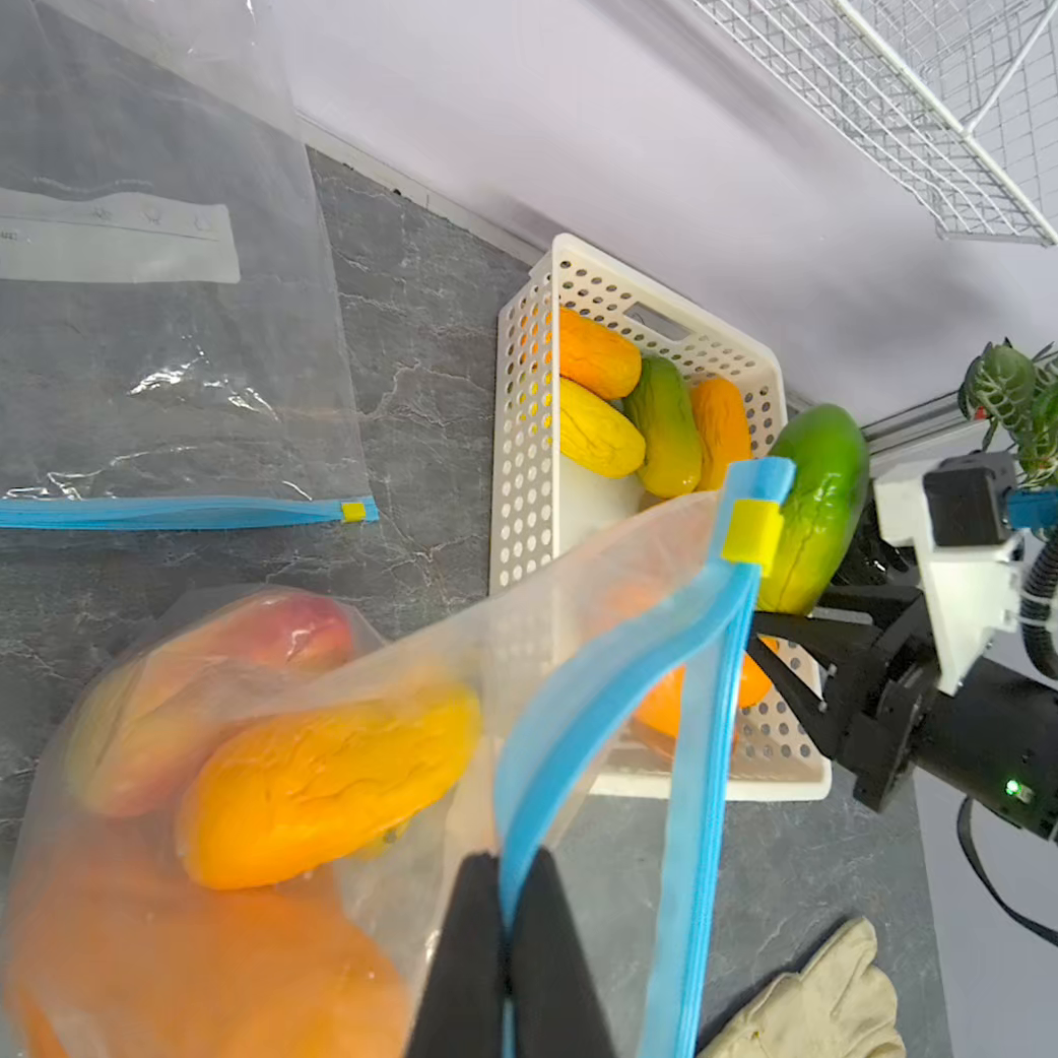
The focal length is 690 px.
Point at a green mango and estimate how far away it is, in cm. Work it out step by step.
Pixel: (820, 442)
Endpoints: (807, 611), (824, 405)
Span in the image = sqrt((824 - 807)**2 + (611 - 405)**2) = 207 px
Physical span ~ 9.3 cm
Distance = focal length * physical span / span in the image = 690 * 9.3 / 207 = 31.0 cm
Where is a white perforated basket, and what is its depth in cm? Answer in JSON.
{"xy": [529, 539], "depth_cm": 42.6}
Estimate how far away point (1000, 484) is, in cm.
27.0
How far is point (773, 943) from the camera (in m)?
0.527
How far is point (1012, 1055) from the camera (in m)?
0.629
